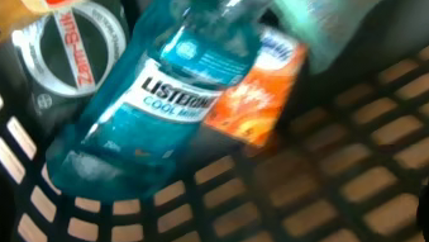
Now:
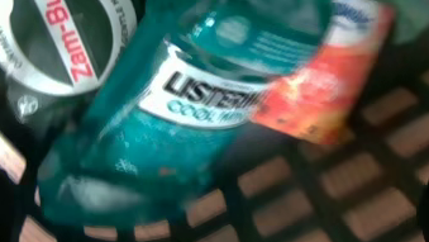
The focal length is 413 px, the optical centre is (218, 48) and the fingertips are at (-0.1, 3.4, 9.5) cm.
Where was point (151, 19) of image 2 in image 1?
[135, 41]
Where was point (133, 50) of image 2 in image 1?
[122, 62]
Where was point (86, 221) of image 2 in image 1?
[79, 190]
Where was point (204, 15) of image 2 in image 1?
[170, 38]
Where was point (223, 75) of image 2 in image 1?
[181, 80]
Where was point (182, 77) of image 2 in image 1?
[154, 80]
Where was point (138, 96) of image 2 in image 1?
[123, 93]
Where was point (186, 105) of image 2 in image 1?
[156, 100]
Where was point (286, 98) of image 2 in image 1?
[229, 106]
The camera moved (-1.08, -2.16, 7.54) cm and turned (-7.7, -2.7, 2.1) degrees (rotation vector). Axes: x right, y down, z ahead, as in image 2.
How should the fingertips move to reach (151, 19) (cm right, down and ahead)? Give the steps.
In image 1: (135, 41)
Lens distortion: small
Corrected for the turn = (135, 41) rotated by (7.7, 2.7, -2.1) degrees = (153, -12)
Shift in y = -12 - 19 = -31 px
Pixels from centre = -12 - 48 = -60 px
Depth = (focal length * move down - pixels from centre * move ahead) / shift = (413 * (-2.16) - (-60) * 7.54) / (-31) = (-892.08 - (-452.4)) / (-31) = -439.68 / (-31) = 14.2 cm
Right of the camera = (x - centre x) * depth / focal length = (151 - 218) * 14.2 / 413 = -2.3 cm
Down from the camera = (y - centre y) * depth / focal length = (19 - 48) * 14.2 / 413 = -1.0 cm
Offset = (right, down, depth) - fingertips = (-2.3, -1.0, 14.2) - (-0.1, 3.4, 9.5) = (-2.2, -4.4, 4.7) cm
Between the fingers? no
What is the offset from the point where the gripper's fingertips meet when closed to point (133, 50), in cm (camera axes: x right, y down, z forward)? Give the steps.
In image 1: (122, 62)
Lens distortion: small
Corrected for the turn = (122, 62) rotated by (7.7, 2.7, -2.1) degrees = (142, 10)
Shift in y = 10 - 50 = -40 px
Pixels from centre = 10 - 48 = -38 px
Depth = (focal length * move down - pixels from centre * move ahead) / shift = (413 * (-2.16) - (-38) * 7.54) / (-40) = (-892.08 - (-286.52)) / (-40) = -605.56 / (-40) = 15.1 cm
Right of the camera = (x - centre x) * depth / focal length = (133 - 218) * 15.1 / 413 = -3.1 cm
Down from the camera = (y - centre y) * depth / focal length = (50 - 48) * 15.1 / 413 = 0.1 cm
Offset = (right, down, depth) - fingertips = (-3.1, 0.1, 15.1) - (-0.1, 3.4, 9.5) = (-3.0, -3.3, 5.6) cm
Between the fingers? no
